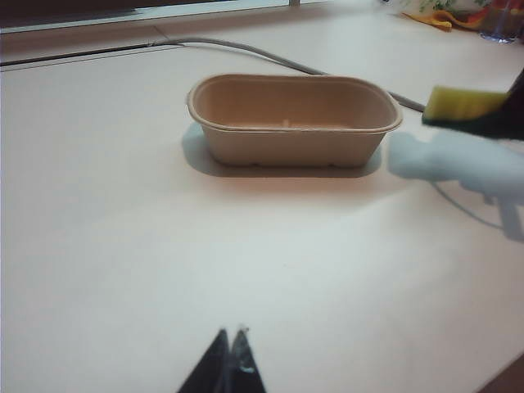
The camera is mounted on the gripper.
Question: Suppose a robot must pull the sponge, not push it, so it ends up further off-centre in the image. Which side of the sponge should the gripper hold, left or right?
Answer: right

Question: If x were measured rightward from the left edge, which of the sponge and the image centre would have the higher x, the object or the centre?
Answer: the object

